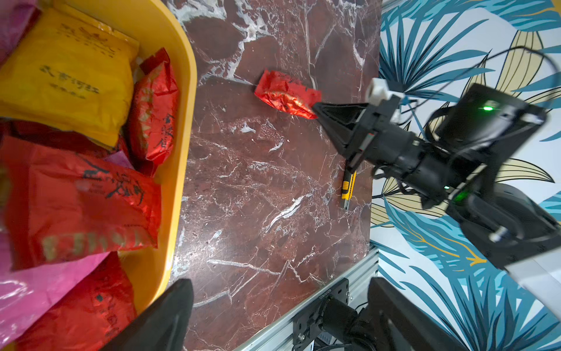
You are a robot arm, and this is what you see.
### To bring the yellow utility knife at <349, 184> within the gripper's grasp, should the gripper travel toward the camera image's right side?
yes

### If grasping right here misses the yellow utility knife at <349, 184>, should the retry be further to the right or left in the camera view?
right

